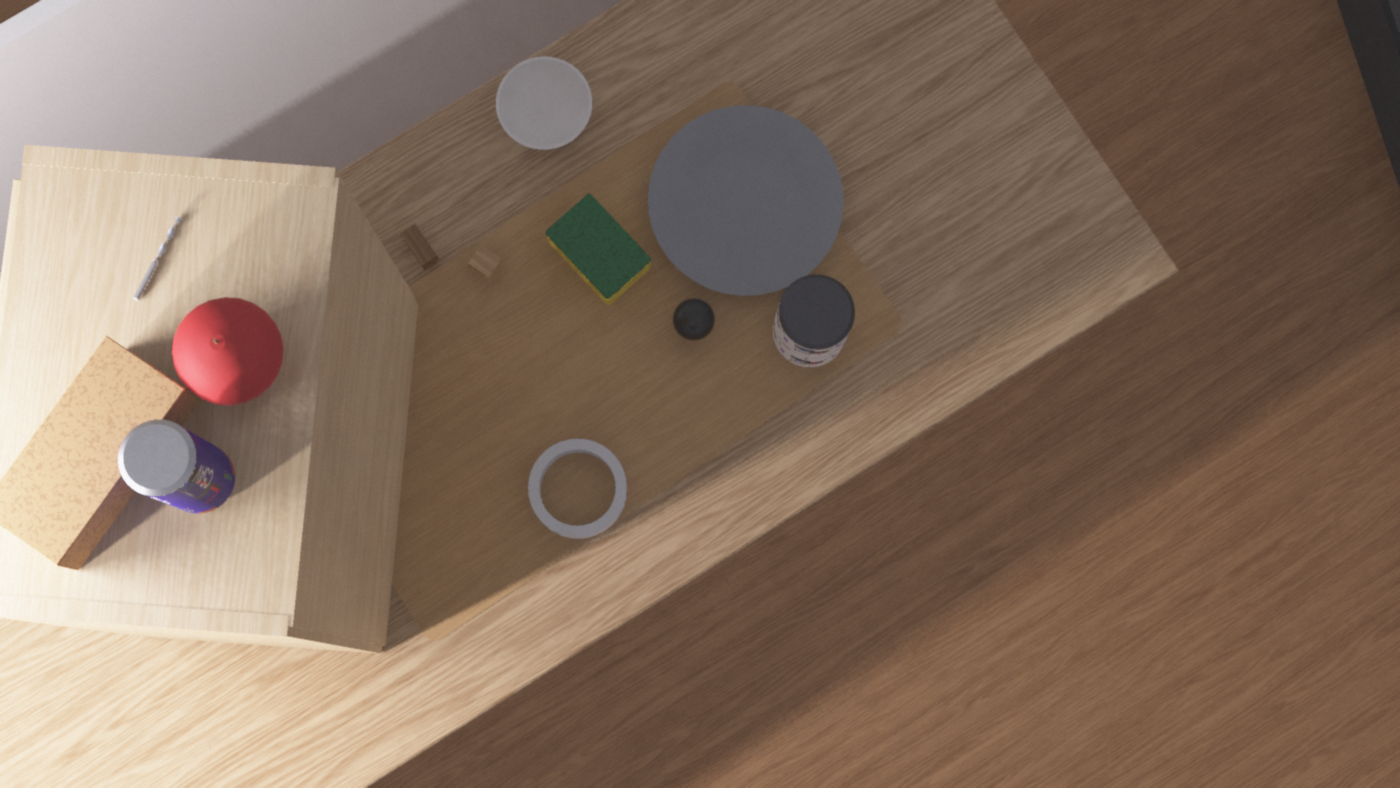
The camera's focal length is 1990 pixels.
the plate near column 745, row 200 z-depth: 2.0 meters
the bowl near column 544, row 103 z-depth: 2.1 meters
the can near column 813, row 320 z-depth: 1.9 meters
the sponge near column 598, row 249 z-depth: 2.0 meters
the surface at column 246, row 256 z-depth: 1.5 meters
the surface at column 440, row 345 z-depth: 2.0 meters
